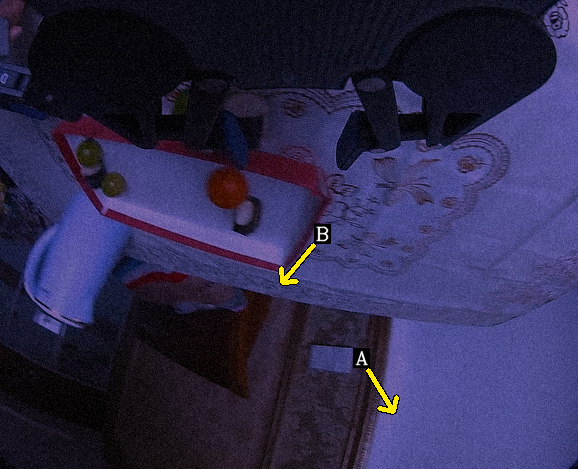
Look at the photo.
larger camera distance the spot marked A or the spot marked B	The spot marked A.
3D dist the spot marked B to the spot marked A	57.3 centimeters.
